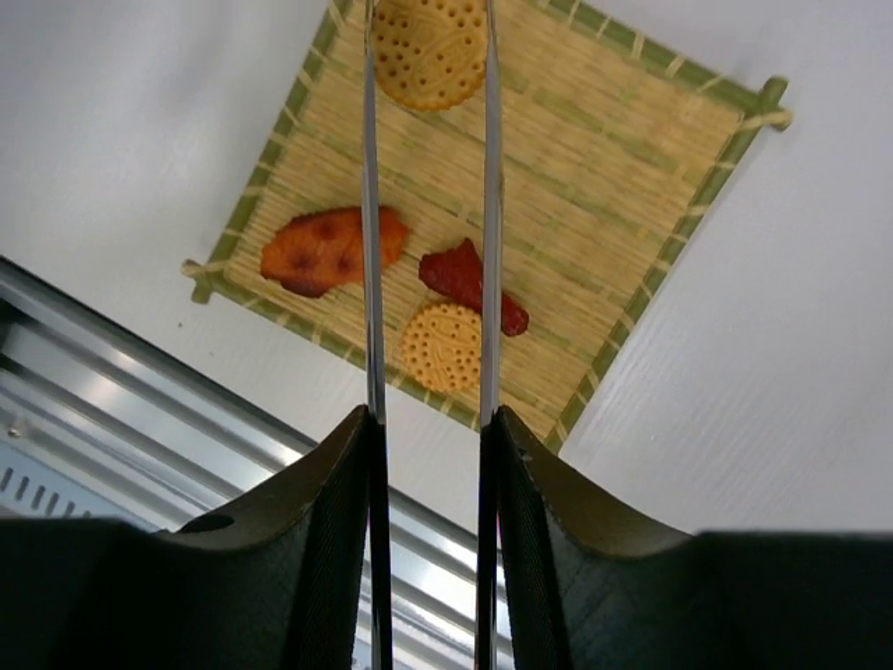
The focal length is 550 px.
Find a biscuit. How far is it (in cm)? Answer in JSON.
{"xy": [441, 338], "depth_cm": 28.3}
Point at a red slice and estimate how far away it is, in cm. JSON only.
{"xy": [451, 272], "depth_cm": 27.0}
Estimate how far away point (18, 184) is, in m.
0.300
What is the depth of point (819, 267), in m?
0.279
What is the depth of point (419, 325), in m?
0.285
